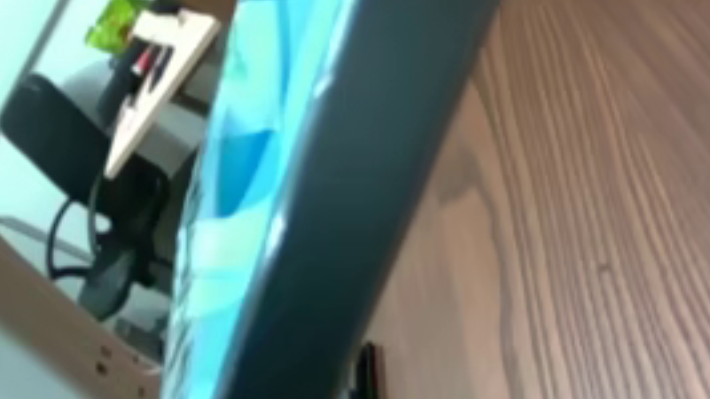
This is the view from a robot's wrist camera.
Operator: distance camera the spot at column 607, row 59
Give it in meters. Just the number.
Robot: 0.56
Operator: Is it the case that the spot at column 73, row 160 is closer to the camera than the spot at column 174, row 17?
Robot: no
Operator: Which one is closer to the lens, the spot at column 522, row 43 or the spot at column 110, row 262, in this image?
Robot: spot at column 522, row 43
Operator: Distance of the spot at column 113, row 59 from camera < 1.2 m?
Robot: no
